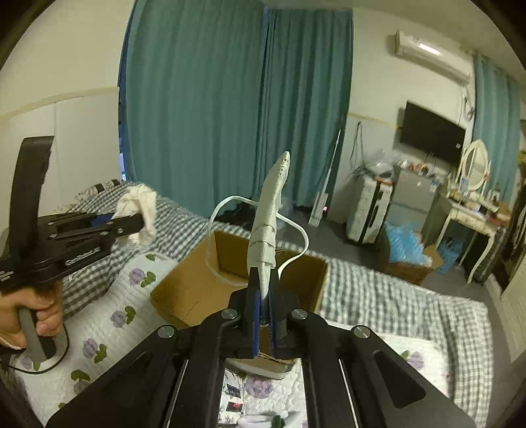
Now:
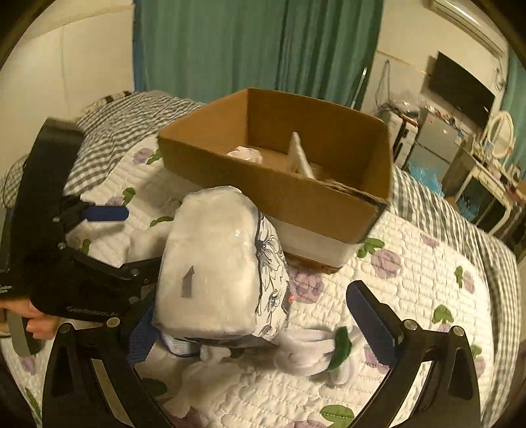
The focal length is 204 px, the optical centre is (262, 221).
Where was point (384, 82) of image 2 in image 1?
[357, 145]
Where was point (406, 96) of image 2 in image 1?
[379, 155]
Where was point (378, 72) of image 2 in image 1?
[351, 135]
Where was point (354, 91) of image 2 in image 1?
[330, 158]
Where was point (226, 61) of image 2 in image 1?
[207, 142]
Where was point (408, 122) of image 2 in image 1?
[382, 184]
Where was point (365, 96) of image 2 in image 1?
[340, 162]
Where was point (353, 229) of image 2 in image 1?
[279, 370]
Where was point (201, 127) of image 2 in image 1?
[179, 279]
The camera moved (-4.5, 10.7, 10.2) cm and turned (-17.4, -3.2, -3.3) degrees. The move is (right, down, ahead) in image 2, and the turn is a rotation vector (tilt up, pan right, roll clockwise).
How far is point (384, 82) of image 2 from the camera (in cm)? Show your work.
In image 1: (357, 145)
Lens distortion: too large to triangulate
Depth ≈ 128.9 cm
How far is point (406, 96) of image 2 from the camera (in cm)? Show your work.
In image 1: (379, 155)
Lens distortion: too large to triangulate
Depth ≈ 113.6 cm
